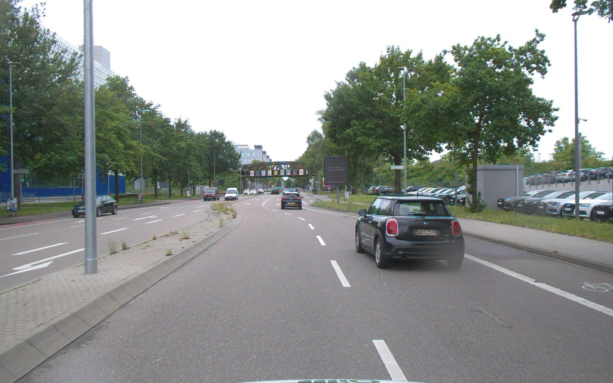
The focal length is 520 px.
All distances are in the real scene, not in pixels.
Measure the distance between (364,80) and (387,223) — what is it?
3719 centimetres

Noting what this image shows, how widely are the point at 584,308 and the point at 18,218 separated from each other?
35848 millimetres

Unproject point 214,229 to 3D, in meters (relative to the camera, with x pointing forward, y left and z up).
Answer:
(16.96, 3.21, -1.28)

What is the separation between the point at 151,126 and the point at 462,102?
53070 mm

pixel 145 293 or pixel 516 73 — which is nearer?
pixel 145 293

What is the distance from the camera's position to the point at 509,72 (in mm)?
28317

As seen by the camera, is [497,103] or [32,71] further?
[32,71]

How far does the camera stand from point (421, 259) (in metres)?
9.27

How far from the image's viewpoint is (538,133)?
25031 mm

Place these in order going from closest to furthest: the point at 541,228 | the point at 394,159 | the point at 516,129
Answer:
the point at 541,228 < the point at 516,129 < the point at 394,159

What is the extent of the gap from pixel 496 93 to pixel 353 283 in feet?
65.7

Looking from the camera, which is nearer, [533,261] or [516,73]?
[533,261]

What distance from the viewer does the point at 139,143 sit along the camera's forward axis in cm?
6683

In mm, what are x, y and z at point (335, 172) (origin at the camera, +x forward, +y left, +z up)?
(51396, -2394, 1496)

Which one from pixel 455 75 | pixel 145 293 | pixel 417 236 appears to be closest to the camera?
pixel 145 293

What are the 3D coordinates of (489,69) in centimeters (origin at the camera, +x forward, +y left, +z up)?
(2542, -878, 558)

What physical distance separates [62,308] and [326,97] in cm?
4299

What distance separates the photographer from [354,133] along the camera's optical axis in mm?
43120

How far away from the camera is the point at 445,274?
30.7 ft

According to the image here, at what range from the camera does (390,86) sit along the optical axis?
4540cm

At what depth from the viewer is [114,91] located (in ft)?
219

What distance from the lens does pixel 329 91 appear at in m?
47.8

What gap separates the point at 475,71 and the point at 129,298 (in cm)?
2182
